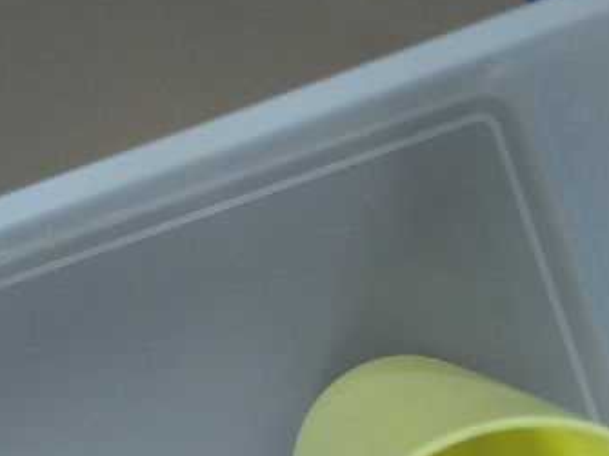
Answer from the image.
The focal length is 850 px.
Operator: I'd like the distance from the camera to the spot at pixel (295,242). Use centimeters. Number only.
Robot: 22.7
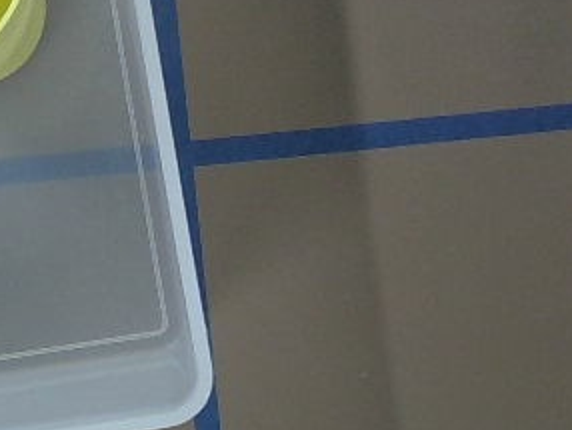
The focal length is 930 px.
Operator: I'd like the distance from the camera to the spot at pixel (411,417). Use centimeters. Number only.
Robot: 36.5
